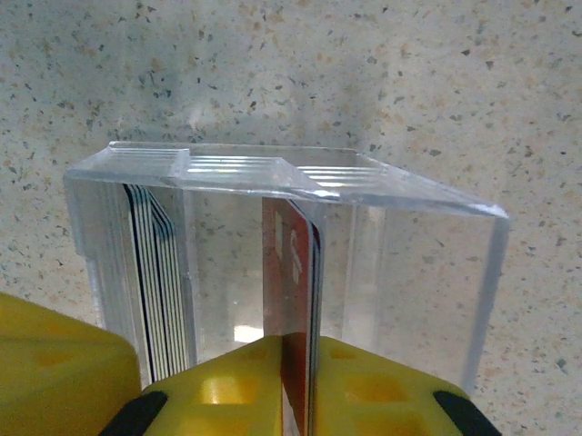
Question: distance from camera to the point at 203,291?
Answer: Looks like 147 mm.

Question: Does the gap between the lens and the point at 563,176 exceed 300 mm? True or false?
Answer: false

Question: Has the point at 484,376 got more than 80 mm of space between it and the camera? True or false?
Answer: true

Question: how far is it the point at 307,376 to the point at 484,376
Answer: It's about 110 mm.

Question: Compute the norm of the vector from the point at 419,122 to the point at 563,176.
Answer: Approximately 53 mm.

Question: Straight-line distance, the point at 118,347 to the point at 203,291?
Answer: My estimate is 86 mm.

